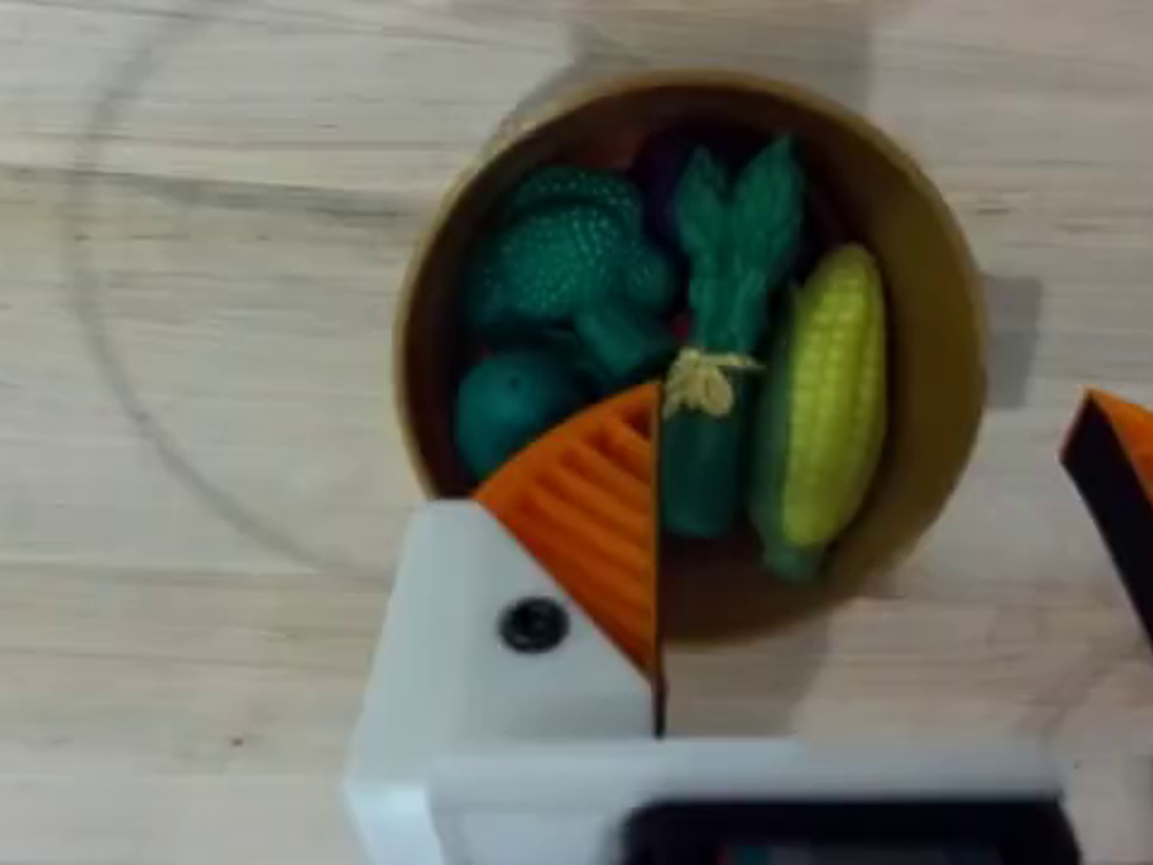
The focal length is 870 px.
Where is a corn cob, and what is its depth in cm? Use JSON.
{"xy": [827, 395], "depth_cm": 24.2}
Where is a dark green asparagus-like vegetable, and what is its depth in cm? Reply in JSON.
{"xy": [721, 313], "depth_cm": 24.1}
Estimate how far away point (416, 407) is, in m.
0.223
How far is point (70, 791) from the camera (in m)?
0.318
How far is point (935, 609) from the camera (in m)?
0.324
